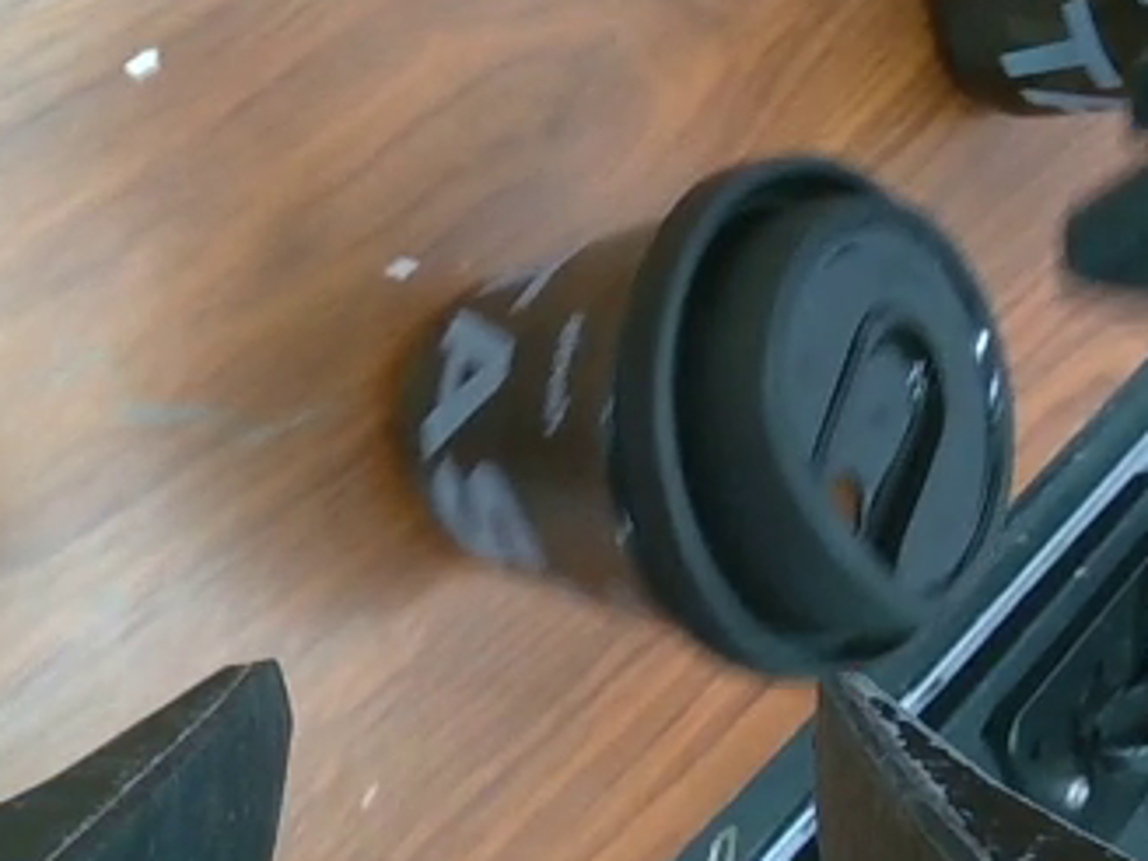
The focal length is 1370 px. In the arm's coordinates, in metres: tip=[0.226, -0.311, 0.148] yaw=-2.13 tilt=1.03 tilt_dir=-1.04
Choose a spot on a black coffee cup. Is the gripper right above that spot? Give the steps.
Black coffee cup: at (726, 421)
Where the gripper would land: (131, 618)
Error right in the picture ≈ 0.050 m
Error up in the picture ≈ 0.033 m
Picture right, in the arm's axes = (cos(yaw), sin(yaw)) = (cos(-2.13), sin(-2.13)) = (-0.531, -0.848)
Picture up, in the arm's axes = (-sin(yaw), cos(yaw)) = (0.848, -0.531)
Move = error right * picture right + error up * picture up = 0.050 * (-0.531, -0.848) + 0.033 * (0.848, -0.531) = (0.001, -0.060) m
New position = tip + move = (0.226, -0.311) + (0.001, -0.060) = (0.227, -0.371) m
Distance to move = sqrt(0.001^2 + (-0.060)^2) = 0.060 m
Lined up (within 0.02 m)? 0.060 >= 0.02, so no
